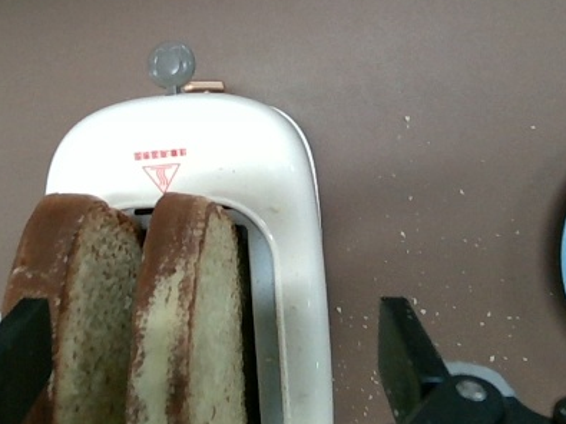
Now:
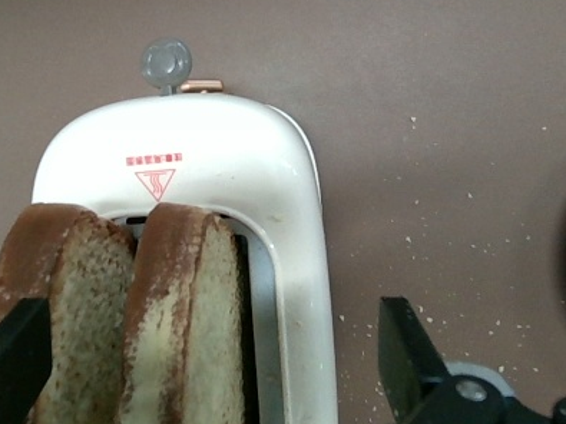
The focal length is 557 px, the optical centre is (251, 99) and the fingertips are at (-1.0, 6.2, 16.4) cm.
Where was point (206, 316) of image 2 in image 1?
[209, 295]
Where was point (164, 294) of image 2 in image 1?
[171, 272]
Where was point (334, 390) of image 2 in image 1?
[330, 377]
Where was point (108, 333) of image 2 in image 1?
[118, 314]
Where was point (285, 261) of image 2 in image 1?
[283, 250]
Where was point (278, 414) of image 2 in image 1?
[276, 398]
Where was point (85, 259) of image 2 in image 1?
[98, 245]
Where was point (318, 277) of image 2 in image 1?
[314, 266]
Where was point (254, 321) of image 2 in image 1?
[254, 307]
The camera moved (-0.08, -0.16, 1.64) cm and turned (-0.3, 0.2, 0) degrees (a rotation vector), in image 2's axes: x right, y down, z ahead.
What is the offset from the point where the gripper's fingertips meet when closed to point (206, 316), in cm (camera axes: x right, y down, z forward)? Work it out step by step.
In image 1: (209, 295)
Lens distortion: small
Corrected for the turn = (209, 295) rotated by (0.3, -0.2, 0) degrees = (207, 292)
Parallax in y = 292 - 316 = -24 px
Pixels from centre = 292 - 99 = 193 px
Depth = (focal length * move down - pixels from centre * move ahead) / parallax = (557 * (-0.16) - 193 * 1.64) / (-24) = (-89.12 - 316.52) / (-24) = -405.64 / (-24) = 16.9 cm
Right of the camera = (x - centre x) * depth / focal length = (206 - 251) * 16.9 / 557 = -1.4 cm
Down from the camera = (y - centre y) * depth / focal length = (316 - 99) * 16.9 / 557 = 6.6 cm
From the fingertips = (right, down, depth) - fingertips = (-1.4, 6.6, 16.9) - (-1.0, 6.2, 16.4) = (-0.4, 0.4, 0.5) cm
Between the fingers? yes
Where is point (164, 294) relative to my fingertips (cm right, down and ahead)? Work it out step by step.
In image 1: (171, 272)
Lens distortion: small
Corrected for the turn = (171, 272) rotated by (0.3, -0.2, 0) degrees = (169, 269)
Parallax in y = 269 - 294 = -25 px
Pixels from centre = 269 - 99 = 170 px
Depth = (focal length * move down - pixels from centre * move ahead) / parallax = (557 * (-0.16) - 170 * 1.64) / (-25) = (-89.12 - 278.8) / (-25) = -367.92 / (-25) = 14.7 cm
Right of the camera = (x - centre x) * depth / focal length = (164 - 251) * 14.7 / 557 = -2.3 cm
Down from the camera = (y - centre y) * depth / focal length = (294 - 99) * 14.7 / 557 = 5.1 cm
From the fingertips = (right, down, depth) - fingertips = (-2.3, 5.1, 14.7) - (-1.0, 6.2, 16.4) = (-1.3, -1.1, -1.7) cm
Between the fingers? maybe
